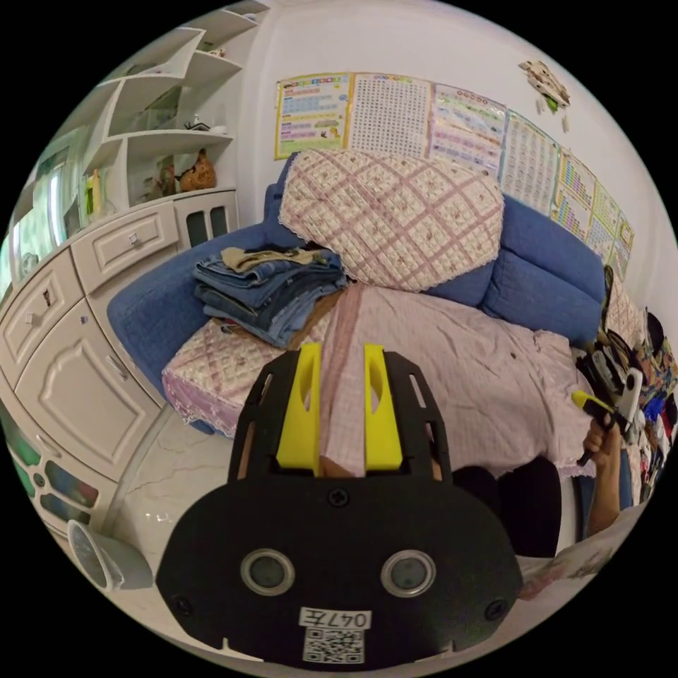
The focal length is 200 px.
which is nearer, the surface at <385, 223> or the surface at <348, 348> the surface at <348, 348>
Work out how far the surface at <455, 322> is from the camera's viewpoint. about 32.5 in
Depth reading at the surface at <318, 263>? about 27.3 in
